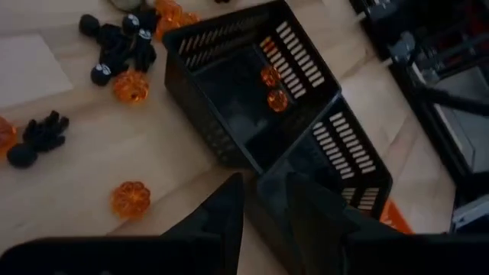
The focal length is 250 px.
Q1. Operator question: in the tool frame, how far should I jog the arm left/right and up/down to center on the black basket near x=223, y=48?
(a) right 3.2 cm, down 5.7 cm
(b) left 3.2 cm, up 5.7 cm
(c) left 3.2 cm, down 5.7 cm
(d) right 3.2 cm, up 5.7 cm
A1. (b)

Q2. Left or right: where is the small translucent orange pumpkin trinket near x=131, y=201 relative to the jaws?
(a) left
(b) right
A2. (a)

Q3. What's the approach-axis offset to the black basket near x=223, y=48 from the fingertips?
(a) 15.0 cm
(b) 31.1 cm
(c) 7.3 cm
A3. (a)

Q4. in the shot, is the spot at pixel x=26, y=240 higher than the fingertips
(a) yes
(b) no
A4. (b)

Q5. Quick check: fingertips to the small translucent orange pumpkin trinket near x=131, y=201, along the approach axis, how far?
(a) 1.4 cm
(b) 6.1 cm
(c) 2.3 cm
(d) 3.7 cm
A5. (d)

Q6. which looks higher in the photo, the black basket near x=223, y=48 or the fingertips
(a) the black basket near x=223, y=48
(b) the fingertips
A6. (a)

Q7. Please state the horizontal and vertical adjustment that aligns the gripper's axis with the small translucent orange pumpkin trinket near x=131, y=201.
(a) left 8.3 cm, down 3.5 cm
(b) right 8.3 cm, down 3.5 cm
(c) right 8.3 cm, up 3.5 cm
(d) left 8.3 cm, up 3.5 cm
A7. (a)

